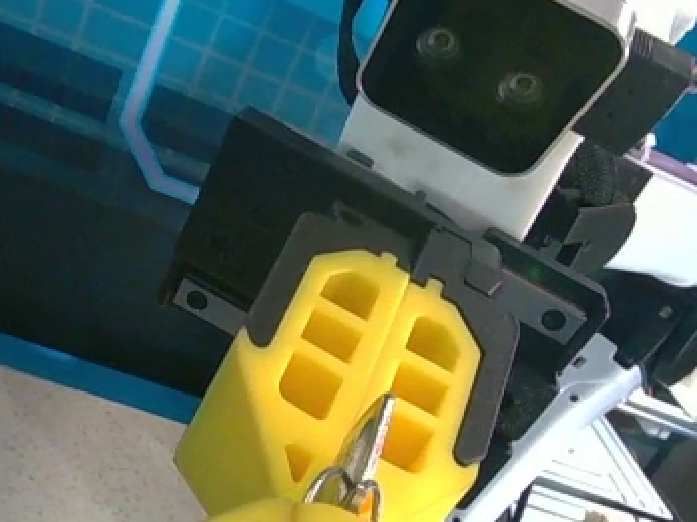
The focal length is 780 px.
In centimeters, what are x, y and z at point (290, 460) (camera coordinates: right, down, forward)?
(-1.0, 3.4, 13.2)

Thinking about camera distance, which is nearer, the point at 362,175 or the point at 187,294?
the point at 362,175

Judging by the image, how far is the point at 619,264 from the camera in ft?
1.34

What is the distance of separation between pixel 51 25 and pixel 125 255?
0.741 feet

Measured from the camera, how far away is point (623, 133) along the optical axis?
16.6 centimetres

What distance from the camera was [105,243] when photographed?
74.4cm

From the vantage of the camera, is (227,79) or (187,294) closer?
(187,294)

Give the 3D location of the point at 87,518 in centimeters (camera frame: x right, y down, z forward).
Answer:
(-20.9, 20.7, 61.0)

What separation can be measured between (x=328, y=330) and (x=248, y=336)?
0.02m

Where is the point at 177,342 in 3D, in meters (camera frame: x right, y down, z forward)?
(-0.178, 0.085, 0.803)

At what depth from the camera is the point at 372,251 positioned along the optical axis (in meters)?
0.16

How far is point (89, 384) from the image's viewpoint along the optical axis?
2.532ft

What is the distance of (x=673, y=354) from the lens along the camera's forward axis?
1.638 feet

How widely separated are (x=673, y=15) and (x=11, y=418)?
2.114 feet

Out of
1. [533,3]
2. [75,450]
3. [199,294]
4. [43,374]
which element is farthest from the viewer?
[43,374]

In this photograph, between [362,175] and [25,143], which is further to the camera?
[25,143]

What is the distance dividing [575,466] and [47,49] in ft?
2.72

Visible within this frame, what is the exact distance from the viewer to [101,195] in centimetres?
72.1

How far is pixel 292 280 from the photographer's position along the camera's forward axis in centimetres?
15.1

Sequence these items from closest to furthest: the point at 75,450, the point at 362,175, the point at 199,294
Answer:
the point at 362,175 < the point at 199,294 < the point at 75,450

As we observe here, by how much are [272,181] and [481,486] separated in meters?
0.37

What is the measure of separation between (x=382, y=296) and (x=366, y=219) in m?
0.03

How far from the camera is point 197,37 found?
670mm
